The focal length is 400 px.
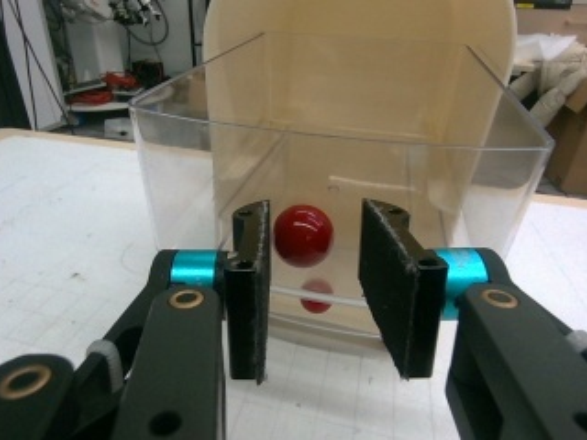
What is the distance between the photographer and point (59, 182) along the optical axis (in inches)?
16.71

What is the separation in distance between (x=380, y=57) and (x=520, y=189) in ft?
0.657

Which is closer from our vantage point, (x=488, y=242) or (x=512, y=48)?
(x=488, y=242)

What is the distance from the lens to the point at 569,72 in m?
1.779

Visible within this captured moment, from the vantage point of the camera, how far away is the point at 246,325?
0.081 metres

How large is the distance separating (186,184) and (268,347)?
14.3 centimetres

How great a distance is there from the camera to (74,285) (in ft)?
0.917

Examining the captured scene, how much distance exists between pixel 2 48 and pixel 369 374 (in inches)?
55.90

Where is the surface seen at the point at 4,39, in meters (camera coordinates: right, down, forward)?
(-0.867, -0.543, 1.143)

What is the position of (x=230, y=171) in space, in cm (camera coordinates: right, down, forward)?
(-2.0, -1.5, 12.6)

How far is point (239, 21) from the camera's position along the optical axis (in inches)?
7.94

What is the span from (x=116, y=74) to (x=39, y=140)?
8.676 feet

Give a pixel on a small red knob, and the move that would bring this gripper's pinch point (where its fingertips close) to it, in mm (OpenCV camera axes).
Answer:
(303, 235), offset (0, -4, 5)

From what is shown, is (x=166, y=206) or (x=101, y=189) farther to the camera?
(x=101, y=189)

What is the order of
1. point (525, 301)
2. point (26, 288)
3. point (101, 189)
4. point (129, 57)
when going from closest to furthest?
point (525, 301), point (26, 288), point (101, 189), point (129, 57)

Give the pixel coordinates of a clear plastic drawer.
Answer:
[189,173]

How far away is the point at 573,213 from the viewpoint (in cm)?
42.2

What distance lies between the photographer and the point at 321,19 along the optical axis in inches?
11.41

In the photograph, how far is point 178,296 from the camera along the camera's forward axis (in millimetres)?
69
